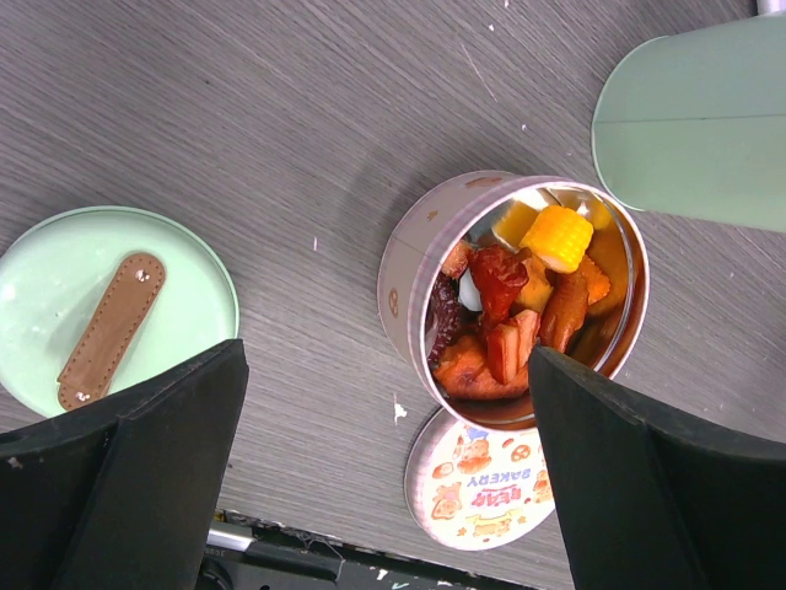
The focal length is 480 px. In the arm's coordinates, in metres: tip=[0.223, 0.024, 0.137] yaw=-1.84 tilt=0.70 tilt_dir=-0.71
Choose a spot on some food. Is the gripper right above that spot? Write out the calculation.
Food: at (522, 295)
Going straight down, the gripper lands at: (312, 271)
Offset right in the image ≈ 0.113 m
Offset up in the image ≈ -0.014 m
Image right, in the arm's axes = (cos(yaw), sin(yaw)) = (cos(-1.84), sin(-1.84)) = (-0.266, -0.964)
Image up, in the arm's axes = (-sin(yaw), cos(yaw)) = (0.964, -0.266)
Move = offset right × image right + offset up × image up = 0.113 × (-0.266, -0.964) + (-0.014) × (0.964, -0.266) = (-0.044, -0.105) m
New position = tip + move = (0.223, 0.024) + (-0.044, -0.105) = (0.179, -0.081) m
Length of the move = √((-0.044)² + (-0.105)²) = 0.114 m
Lined up (within 0.02 m)? 0.114 ≥ 0.02, so no
